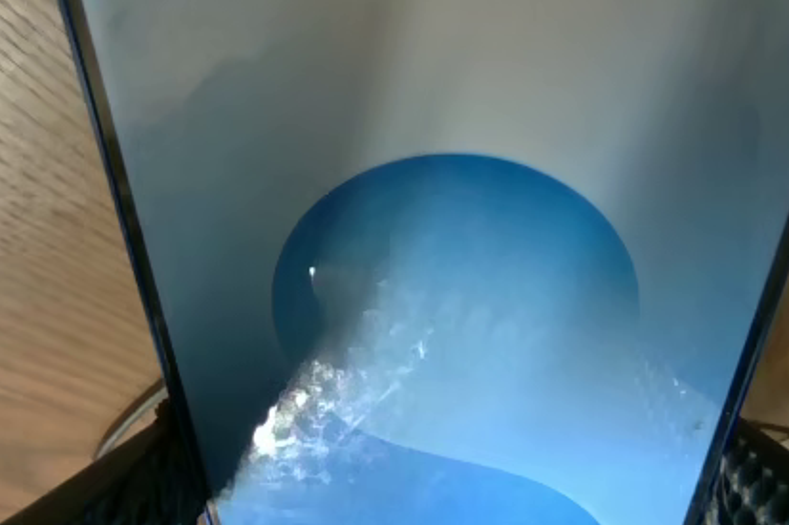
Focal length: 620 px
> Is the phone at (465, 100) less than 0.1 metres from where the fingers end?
Yes.
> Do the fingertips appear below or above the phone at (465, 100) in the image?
Below.
